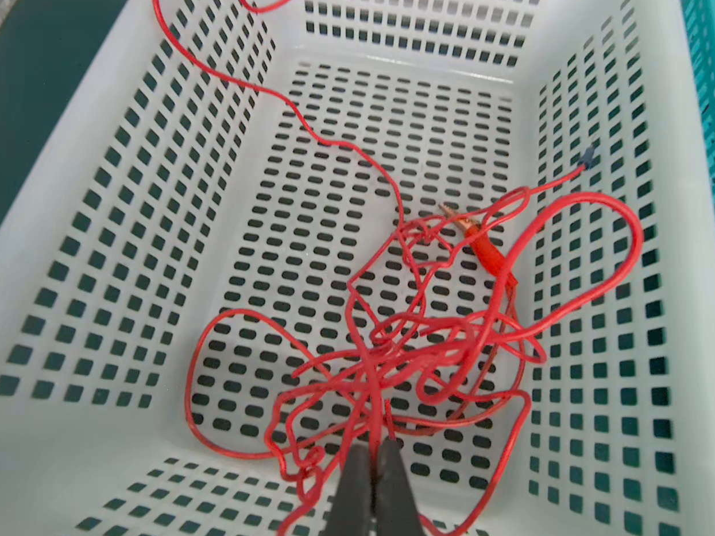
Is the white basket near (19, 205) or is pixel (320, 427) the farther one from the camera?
pixel (320, 427)
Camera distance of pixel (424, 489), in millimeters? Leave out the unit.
208
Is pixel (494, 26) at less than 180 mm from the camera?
nope
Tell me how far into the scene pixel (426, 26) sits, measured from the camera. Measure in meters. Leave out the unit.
0.274
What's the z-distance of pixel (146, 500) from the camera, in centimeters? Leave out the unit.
16.8
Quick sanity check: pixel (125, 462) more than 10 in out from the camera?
nope
